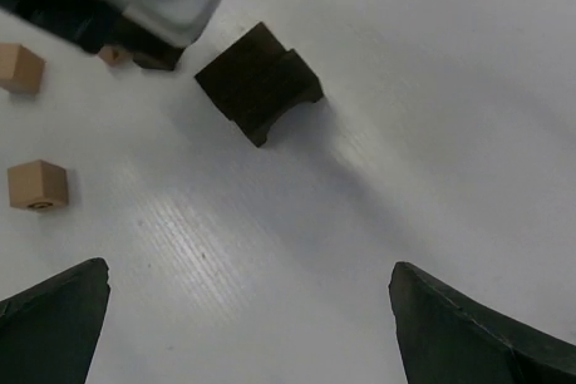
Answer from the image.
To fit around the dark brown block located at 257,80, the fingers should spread 6.1cm.
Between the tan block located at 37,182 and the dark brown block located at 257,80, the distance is 17.5cm.
